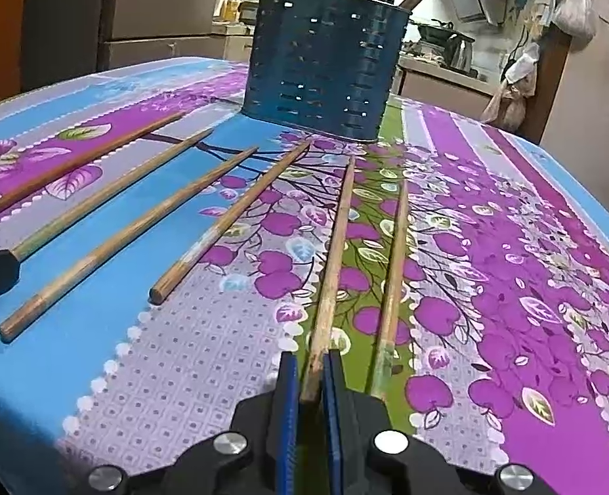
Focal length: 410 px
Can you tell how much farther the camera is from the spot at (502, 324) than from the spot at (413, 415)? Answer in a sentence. With the spot at (413, 415) set to zero depth, the spot at (502, 324) sits at 5.3 cm.
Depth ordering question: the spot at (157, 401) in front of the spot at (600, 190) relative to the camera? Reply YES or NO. YES.
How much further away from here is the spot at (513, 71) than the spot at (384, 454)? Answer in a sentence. The camera's distance to the spot at (513, 71) is greater than its distance to the spot at (384, 454) by 130.6 cm.
